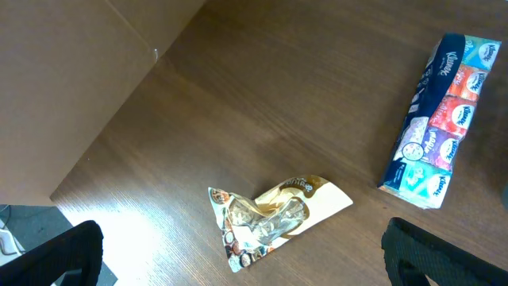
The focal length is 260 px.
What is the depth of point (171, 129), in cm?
53.1
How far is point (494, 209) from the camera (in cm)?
36.8
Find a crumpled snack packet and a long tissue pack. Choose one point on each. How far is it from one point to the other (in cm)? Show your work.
Crumpled snack packet: pixel (273, 218), depth ≈ 39.1 cm
Long tissue pack: pixel (436, 119), depth ≈ 36.5 cm
Offset across the image ≈ 27.5 cm
Depth offset = 39.1 - 36.5 = 2.6 cm
Straight-line distance = √(offset across the image² + depth offset²) = √(27.5² + 2.6²) = 27.6 cm
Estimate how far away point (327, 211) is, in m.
0.395
